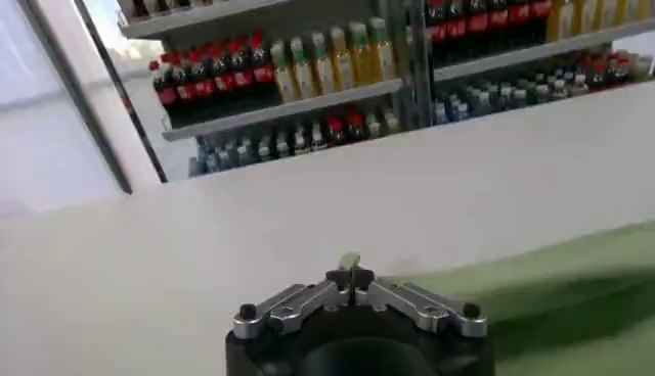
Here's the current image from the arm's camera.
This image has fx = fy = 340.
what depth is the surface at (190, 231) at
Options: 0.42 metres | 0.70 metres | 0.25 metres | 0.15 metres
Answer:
0.42 metres
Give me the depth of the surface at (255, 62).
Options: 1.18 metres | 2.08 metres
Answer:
1.18 metres
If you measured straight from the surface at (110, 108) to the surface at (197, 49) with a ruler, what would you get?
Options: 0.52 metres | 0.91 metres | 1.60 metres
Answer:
0.91 metres
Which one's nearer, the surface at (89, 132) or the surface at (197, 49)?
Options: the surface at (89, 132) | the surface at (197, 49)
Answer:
the surface at (197, 49)
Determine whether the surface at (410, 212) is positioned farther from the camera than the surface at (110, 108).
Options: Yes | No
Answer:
No
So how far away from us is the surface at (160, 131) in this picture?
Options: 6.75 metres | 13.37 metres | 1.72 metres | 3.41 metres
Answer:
1.72 metres
